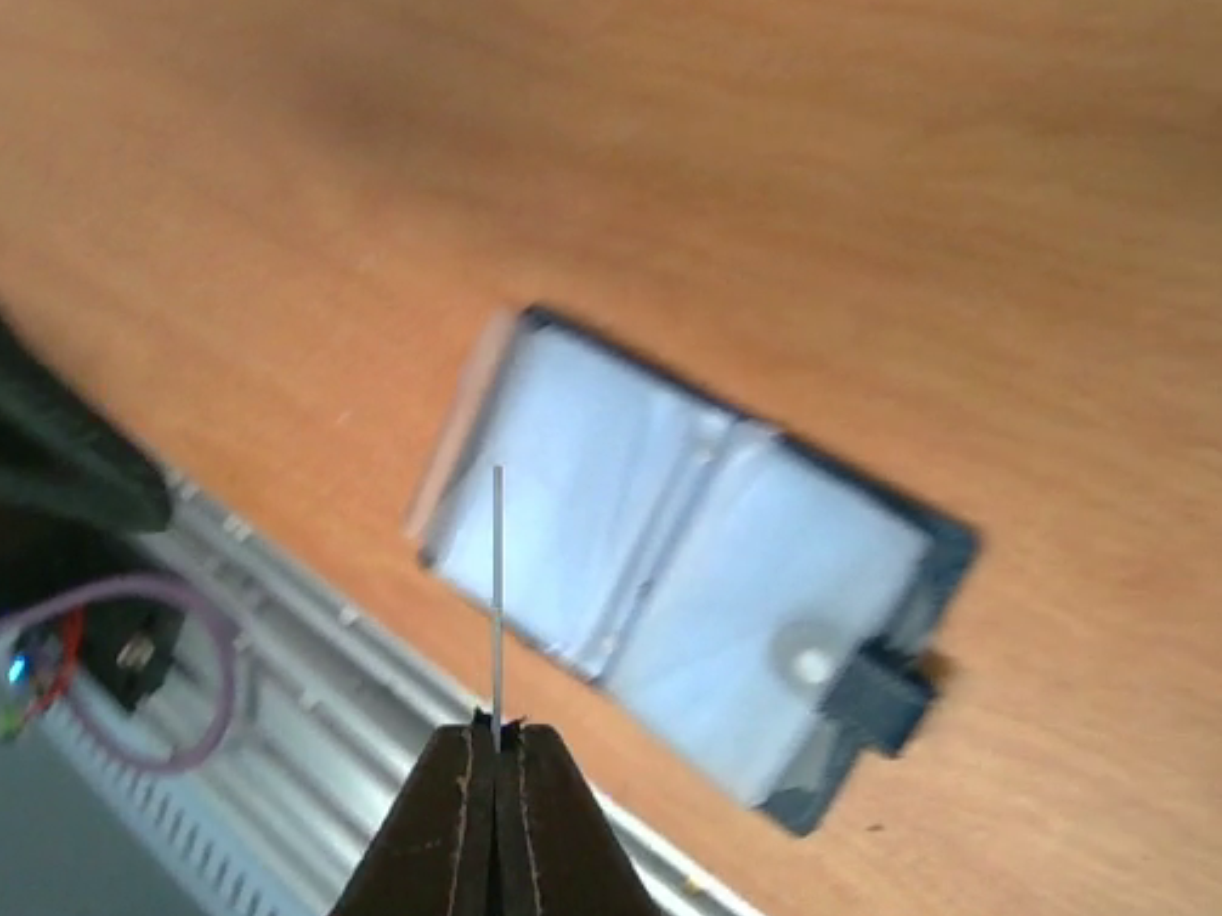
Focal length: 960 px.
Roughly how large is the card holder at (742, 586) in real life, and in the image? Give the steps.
Physical span ≈ 17.8 cm
Edges: (439, 447), (927, 703)
Span in pixels = √((927 − 439)² + (703 − 447)²) = 551 px
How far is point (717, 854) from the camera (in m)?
0.29
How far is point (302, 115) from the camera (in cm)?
38.7
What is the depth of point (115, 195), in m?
0.46
